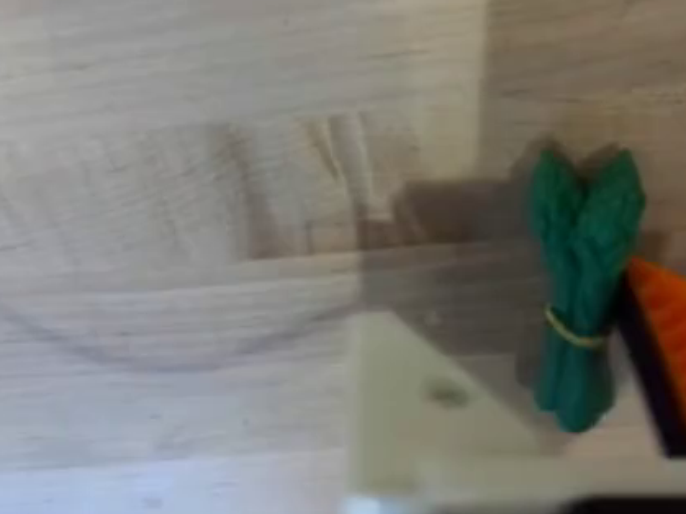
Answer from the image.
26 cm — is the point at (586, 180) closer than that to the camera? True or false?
True.
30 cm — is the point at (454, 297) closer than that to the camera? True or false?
True.
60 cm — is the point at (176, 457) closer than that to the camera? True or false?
True.
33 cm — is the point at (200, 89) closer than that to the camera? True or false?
True.
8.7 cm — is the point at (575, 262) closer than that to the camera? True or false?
False.
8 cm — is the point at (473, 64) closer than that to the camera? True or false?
False.
